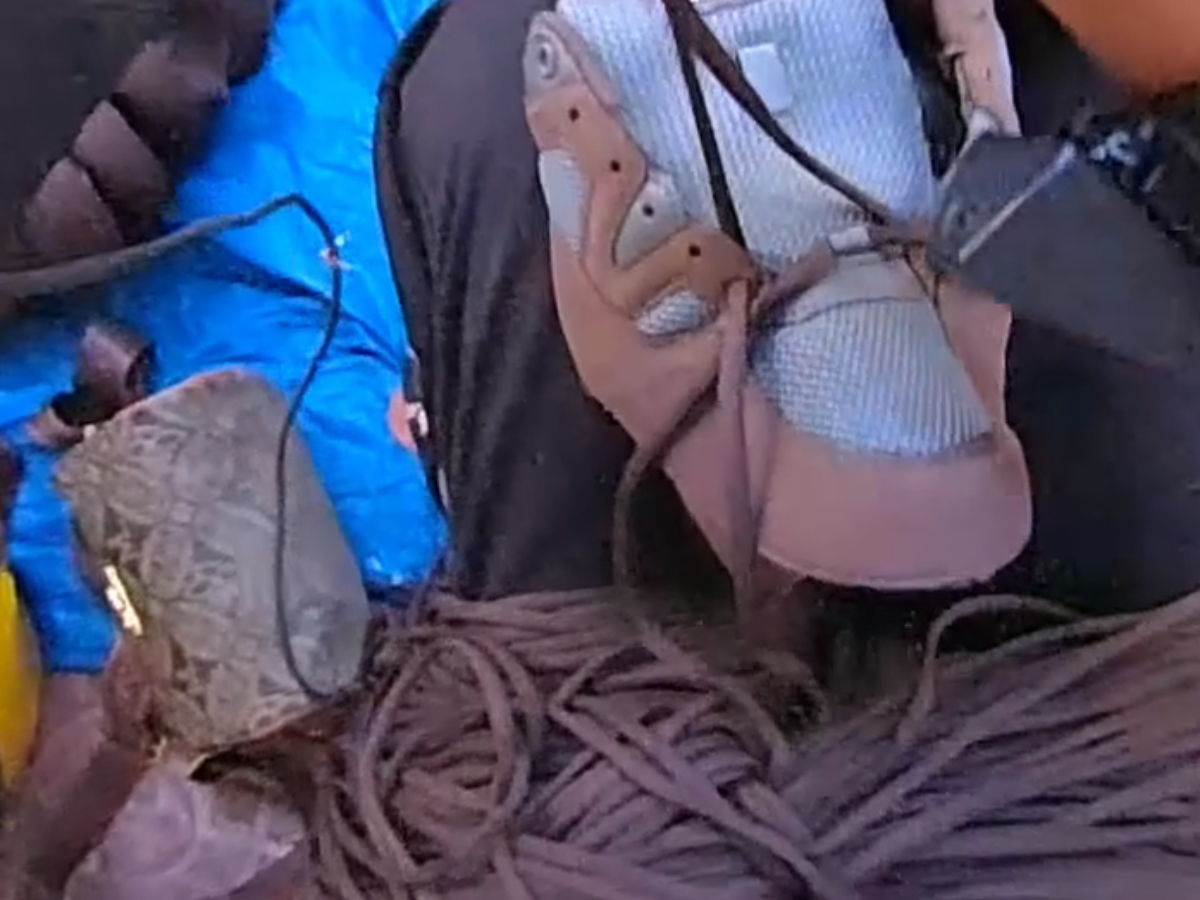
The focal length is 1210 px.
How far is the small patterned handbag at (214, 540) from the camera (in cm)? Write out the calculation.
Opposite edges: (149, 395), (291, 723)
Physical span: about 21.9 cm
Span in pixels = sqrt((291 - 149)^2 + (723 - 395)^2) = 357 px
Distance = focal length * physical span / span in pixels = 1210 * 21.9 / 357 = 74.2 cm
